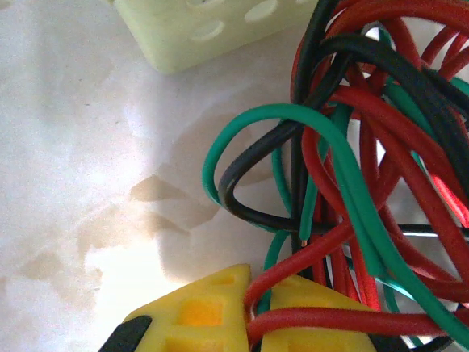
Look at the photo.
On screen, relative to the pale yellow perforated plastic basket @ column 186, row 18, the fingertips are lower.
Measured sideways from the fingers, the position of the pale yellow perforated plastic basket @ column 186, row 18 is 0.6in to the left.
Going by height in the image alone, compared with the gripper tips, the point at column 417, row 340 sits lower.
